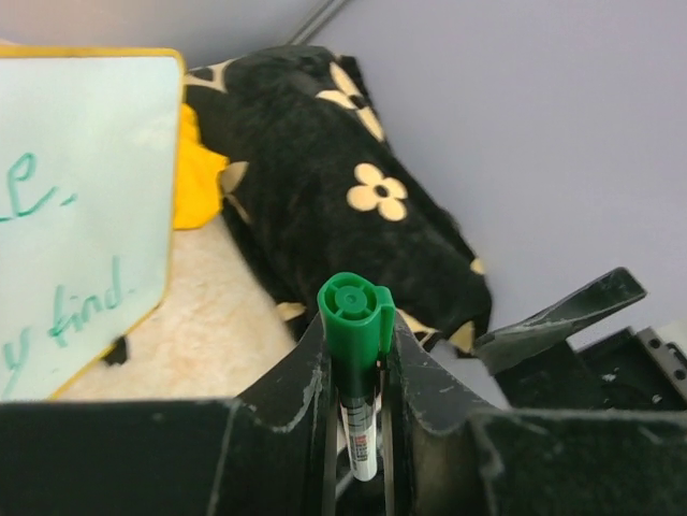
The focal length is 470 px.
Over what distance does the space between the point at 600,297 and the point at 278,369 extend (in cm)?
22.1

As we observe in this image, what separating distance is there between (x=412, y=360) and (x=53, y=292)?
0.348 metres

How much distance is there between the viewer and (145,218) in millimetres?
457

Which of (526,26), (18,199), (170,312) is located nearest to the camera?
(18,199)

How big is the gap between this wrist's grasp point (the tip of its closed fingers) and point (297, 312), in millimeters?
609

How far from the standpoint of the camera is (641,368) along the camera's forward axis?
256mm

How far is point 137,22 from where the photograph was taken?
72.0 cm

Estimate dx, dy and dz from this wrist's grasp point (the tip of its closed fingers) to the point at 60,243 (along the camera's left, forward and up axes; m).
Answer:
(0.217, 0.202, 0.030)

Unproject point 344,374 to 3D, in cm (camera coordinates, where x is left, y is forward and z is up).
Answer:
(0.0, 12.1, -3.0)

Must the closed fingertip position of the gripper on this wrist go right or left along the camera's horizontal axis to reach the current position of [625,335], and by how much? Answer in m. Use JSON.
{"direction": "right", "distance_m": 0.160}

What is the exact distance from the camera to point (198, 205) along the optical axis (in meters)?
0.687

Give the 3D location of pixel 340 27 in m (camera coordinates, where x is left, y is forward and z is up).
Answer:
(0.005, 0.920, 0.459)

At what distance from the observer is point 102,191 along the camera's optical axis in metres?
0.382

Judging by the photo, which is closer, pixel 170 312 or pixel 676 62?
pixel 170 312

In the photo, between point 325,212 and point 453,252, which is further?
point 453,252

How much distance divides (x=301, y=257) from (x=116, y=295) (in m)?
0.320

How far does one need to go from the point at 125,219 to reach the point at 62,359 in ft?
0.422

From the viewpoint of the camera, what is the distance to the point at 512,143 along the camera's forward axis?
802mm

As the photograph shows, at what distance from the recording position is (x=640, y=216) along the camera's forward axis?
72.3 cm

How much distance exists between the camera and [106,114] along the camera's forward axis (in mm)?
357

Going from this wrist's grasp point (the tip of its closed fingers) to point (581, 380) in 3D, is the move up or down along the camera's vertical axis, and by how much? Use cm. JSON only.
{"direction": "down", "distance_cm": 4.9}

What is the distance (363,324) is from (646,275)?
794mm

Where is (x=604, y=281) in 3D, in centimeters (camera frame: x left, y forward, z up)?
(-15.0, 25.9, -1.3)

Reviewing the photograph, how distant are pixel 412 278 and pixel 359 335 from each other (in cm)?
61.5

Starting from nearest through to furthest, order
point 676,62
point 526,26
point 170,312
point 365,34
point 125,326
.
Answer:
1. point 125,326
2. point 170,312
3. point 676,62
4. point 526,26
5. point 365,34

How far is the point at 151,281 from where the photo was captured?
0.507 meters

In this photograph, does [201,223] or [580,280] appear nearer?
[201,223]
